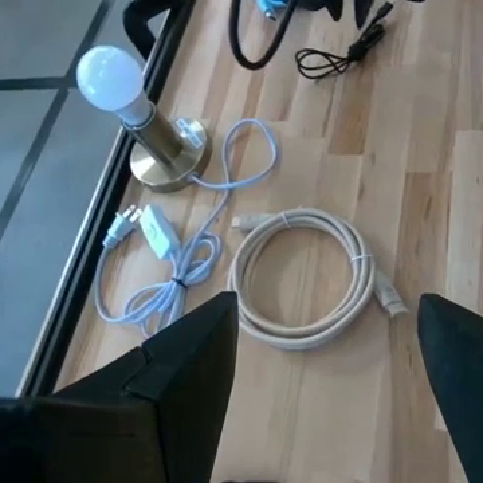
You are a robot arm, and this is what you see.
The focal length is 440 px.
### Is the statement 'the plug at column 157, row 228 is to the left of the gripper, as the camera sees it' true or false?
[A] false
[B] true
[B] true

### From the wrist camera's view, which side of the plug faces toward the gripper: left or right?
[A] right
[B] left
[A] right

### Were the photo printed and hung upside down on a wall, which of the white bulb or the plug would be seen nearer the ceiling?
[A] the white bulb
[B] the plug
[B] the plug

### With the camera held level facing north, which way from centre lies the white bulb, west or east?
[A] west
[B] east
[A] west

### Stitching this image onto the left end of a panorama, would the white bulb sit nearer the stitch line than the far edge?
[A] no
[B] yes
[A] no

